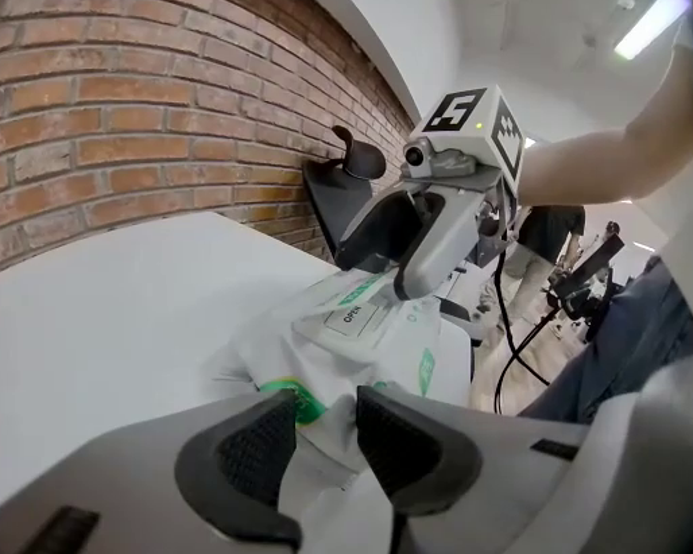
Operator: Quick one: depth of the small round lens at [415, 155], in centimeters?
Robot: 16.5 cm.
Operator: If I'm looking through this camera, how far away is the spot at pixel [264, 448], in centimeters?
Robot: 6.5 cm.
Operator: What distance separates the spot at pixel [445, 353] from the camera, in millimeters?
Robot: 206 mm.
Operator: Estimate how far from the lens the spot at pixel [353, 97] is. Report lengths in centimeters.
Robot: 74.6 cm.
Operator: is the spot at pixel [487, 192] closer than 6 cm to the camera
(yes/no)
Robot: No.
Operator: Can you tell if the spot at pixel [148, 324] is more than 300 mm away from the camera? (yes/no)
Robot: No.
